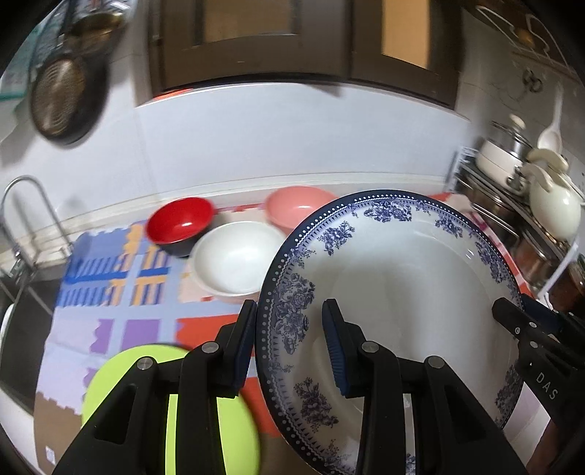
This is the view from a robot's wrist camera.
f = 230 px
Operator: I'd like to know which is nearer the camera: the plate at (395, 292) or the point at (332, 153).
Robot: The plate at (395, 292) is in front.
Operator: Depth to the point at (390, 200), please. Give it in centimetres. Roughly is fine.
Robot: I'd estimate 17 centimetres.
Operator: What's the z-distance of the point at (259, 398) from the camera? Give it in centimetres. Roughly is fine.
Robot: Maybe 20 centimetres.
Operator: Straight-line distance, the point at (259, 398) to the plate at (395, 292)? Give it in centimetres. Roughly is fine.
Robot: I'd say 17 centimetres.
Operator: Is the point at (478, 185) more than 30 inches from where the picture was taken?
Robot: no
